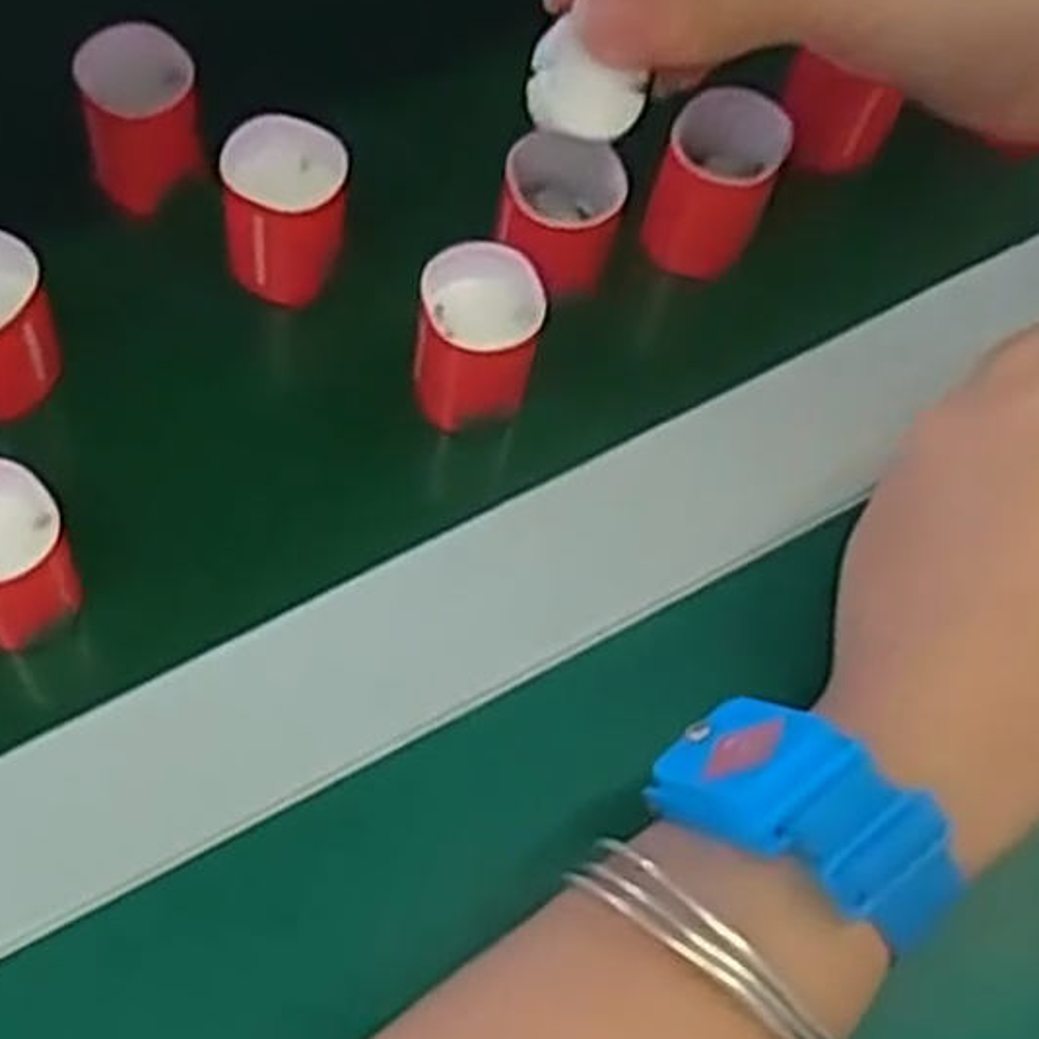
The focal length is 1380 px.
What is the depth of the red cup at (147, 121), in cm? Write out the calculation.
Opposite edges: (113, 25), (154, 215)
Real size ≈ 5.1 cm
Size in pixels = sqrt((154 - 113)^2 + (215 - 25)^2) = 194 px
Distance = focal length * real size / size in pixels = 1380 * 5.1 / 194 = 36.3 cm
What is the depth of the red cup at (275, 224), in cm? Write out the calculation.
Opposite edges: (282, 114), (282, 309)
Real size ≈ 4.9 cm
Size in pixels = 309 - 114 = 195 px
Distance = focal length * real size / size in pixels = 1380 * 4.9 / 195 = 34.7 cm
